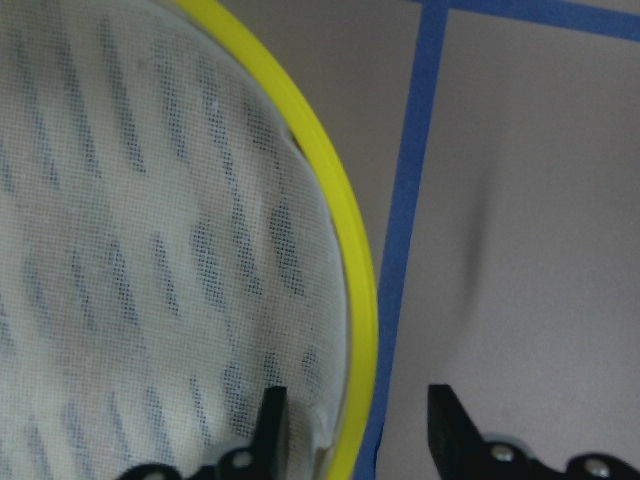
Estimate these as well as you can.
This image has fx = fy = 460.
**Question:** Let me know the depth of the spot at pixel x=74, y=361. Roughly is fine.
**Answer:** It's 17 cm away.

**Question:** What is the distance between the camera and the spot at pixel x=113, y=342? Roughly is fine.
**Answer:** 18 cm.

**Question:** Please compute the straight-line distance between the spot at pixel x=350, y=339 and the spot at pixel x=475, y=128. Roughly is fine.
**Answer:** Estimated: 9 cm.

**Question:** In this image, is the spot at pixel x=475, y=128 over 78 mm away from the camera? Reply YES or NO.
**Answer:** YES.

